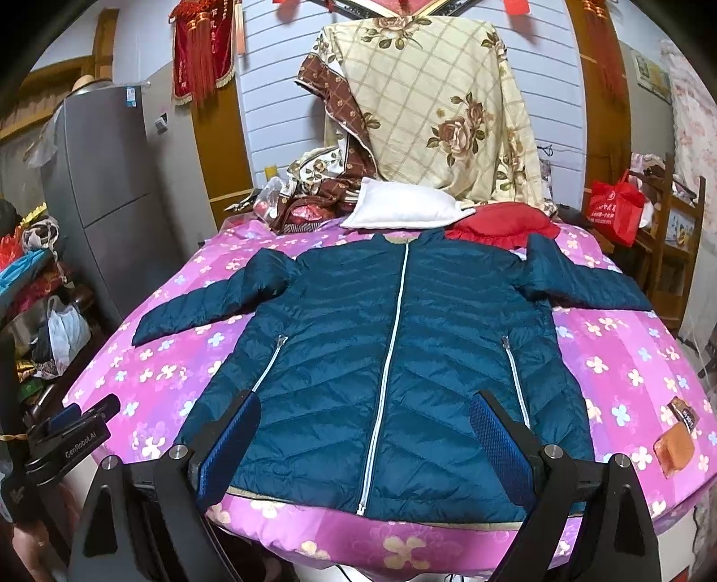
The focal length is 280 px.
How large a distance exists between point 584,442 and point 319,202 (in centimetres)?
112.0

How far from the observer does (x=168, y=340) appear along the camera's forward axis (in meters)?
0.523

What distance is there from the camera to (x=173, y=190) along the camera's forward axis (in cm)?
138.9

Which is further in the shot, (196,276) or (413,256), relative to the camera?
(196,276)

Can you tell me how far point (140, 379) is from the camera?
42.3cm

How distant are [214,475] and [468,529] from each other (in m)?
0.267

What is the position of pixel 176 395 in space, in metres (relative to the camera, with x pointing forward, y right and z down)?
(0.391, -0.320, 0.134)

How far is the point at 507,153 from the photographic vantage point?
871 millimetres

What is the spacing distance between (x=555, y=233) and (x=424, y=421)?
824 mm

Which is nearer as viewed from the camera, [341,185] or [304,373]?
[304,373]

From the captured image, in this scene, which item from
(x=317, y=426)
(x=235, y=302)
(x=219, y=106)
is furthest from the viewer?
(x=219, y=106)

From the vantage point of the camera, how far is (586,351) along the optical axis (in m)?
0.365

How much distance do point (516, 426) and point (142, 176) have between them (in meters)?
1.749

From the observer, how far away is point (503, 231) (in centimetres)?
70.8

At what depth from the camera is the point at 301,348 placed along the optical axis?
42.0 cm

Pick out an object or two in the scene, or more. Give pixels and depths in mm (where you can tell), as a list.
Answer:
- cream floral blanket [430,112]: 884 mm
- bed [628,367]
- small orange tag [675,450]
- teal quilted jacket [395,358]: 379 mm
- white pillow [403,211]: 849 mm
- red cushion [507,222]: 725 mm

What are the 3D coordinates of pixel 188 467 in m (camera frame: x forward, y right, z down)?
(0.061, -0.051, 0.044)

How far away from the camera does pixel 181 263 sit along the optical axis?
1574 millimetres
